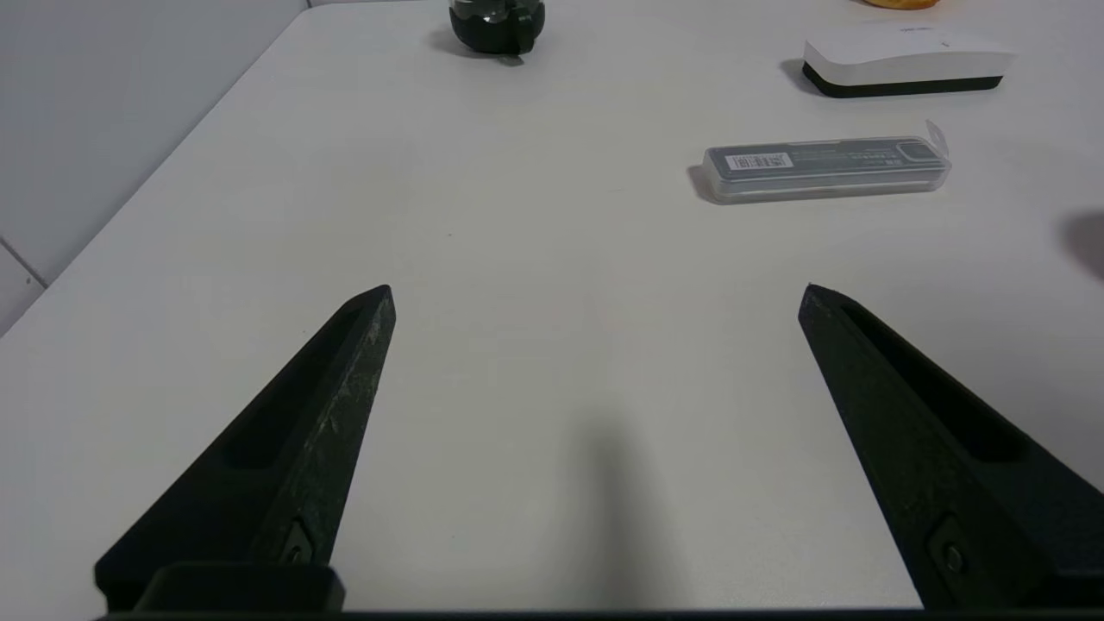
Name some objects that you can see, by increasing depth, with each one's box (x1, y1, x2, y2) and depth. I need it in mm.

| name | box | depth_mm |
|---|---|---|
| clear plastic case | [702, 136, 950, 203] | 287 |
| white whiteboard eraser | [803, 22, 1015, 97] | 350 |

